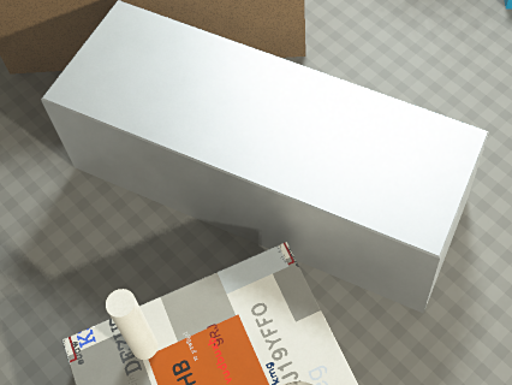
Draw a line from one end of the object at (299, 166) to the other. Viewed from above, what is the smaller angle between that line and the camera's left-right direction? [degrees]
26
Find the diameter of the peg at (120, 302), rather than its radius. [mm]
11
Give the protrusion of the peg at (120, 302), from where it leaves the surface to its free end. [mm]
52
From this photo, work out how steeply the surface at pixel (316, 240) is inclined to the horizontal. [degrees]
90
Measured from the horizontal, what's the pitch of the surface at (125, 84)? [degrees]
0
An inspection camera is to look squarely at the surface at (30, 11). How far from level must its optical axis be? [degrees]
0
